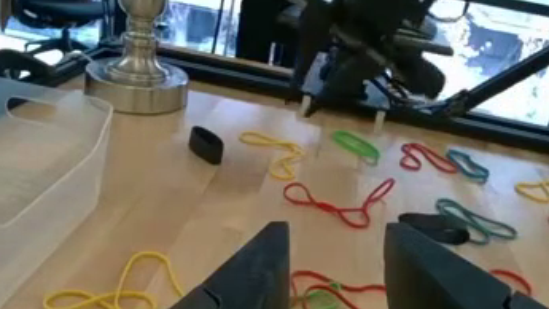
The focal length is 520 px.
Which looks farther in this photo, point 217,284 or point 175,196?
point 175,196

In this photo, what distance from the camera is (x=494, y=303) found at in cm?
6.9

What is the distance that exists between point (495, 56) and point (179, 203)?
2829 millimetres

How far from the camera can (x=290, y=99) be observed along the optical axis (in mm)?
740

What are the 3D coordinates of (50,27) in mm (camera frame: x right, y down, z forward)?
(-1132, -638, 2598)

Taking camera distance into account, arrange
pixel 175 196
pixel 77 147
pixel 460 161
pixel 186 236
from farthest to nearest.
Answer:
1. pixel 460 161
2. pixel 77 147
3. pixel 175 196
4. pixel 186 236

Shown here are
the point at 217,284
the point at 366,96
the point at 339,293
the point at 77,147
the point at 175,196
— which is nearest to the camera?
the point at 217,284

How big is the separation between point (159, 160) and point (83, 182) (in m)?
0.138

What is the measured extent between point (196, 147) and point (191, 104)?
5.68 inches

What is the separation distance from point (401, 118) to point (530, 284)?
35.3 centimetres

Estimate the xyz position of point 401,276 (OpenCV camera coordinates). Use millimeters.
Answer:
(23, 22, 94)

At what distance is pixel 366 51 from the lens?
1.473 ft

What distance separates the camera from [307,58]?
17.62 inches

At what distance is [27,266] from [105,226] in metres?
0.076

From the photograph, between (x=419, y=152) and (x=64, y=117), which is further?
(x=419, y=152)

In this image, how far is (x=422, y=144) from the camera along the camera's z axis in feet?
2.209

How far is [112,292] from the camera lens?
326 mm

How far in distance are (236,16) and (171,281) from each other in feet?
2.974

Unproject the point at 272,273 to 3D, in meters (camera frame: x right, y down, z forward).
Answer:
(0.000, 0.018, 0.080)

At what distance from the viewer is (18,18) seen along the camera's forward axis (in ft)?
8.381

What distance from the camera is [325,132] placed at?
0.650 meters

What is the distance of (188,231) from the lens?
1.321 ft

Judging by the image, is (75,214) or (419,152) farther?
(419,152)
